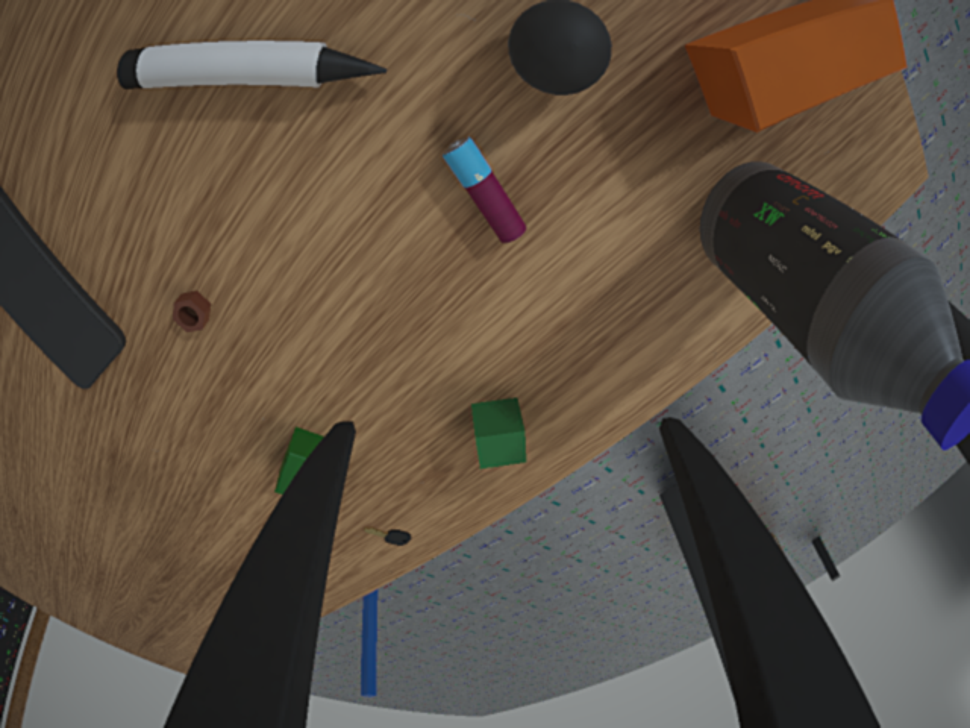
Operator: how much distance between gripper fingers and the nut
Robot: Roughly 7.7 inches
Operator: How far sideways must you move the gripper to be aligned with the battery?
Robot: 0.2 inches left
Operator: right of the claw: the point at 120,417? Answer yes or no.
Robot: No
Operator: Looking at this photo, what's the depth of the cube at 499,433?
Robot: Roughly 10.2 inches
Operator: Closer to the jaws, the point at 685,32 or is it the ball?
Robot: The ball
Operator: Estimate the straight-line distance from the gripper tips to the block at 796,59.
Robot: Roughly 7.3 inches
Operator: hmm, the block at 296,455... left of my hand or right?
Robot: Left
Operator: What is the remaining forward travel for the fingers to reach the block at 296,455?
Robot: Roughly 3.2 inches
